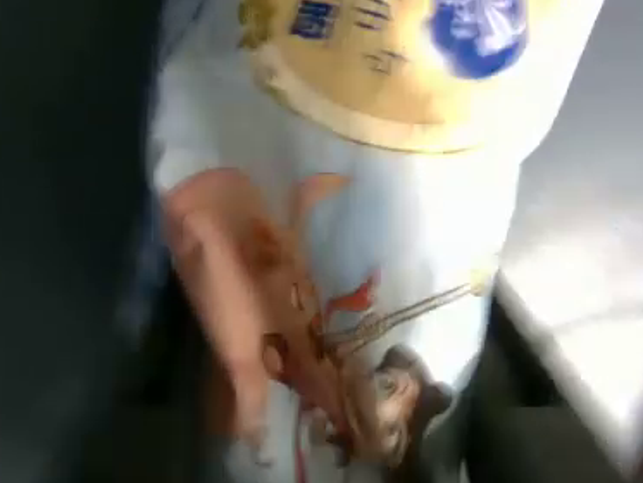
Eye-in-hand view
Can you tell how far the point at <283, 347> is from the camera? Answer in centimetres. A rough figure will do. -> 8 cm
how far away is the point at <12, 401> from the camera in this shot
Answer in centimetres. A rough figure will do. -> 20 cm
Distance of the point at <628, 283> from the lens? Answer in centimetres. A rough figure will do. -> 19 cm
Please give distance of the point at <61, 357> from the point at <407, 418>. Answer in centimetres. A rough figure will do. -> 16 cm
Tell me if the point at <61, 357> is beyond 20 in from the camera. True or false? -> False
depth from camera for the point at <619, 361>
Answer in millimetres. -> 186 mm
